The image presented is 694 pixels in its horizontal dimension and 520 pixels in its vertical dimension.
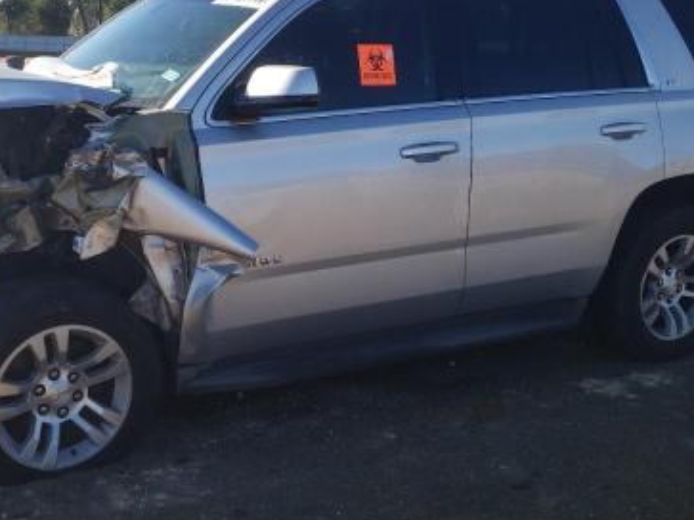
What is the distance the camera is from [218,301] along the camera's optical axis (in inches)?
156

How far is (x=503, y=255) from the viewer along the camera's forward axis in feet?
15.6

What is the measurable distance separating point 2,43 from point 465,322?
218 feet

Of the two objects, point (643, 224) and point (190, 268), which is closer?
point (190, 268)

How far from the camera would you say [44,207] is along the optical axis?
367 cm

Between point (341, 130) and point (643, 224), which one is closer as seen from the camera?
point (341, 130)

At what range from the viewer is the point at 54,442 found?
375cm

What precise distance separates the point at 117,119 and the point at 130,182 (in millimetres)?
366

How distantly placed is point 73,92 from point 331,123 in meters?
1.10

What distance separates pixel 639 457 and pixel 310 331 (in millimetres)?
1461

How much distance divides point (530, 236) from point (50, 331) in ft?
7.70

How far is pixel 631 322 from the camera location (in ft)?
17.5

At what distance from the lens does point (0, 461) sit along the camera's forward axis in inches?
141

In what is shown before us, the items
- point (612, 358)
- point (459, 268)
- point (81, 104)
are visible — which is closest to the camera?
point (81, 104)

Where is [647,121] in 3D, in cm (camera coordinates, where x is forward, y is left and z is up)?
(511, -150, 70)

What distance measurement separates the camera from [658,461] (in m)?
4.22

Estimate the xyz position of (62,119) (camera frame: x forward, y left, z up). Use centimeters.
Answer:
(374, 111, 55)

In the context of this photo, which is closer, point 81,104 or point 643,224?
point 81,104

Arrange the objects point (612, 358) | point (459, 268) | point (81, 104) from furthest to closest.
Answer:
point (612, 358)
point (459, 268)
point (81, 104)

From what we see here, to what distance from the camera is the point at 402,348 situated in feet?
15.0

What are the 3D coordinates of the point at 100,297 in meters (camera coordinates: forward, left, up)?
(3.70, 0.94, -0.14)

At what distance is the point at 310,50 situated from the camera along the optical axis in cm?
420

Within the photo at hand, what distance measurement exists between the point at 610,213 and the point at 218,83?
220 centimetres
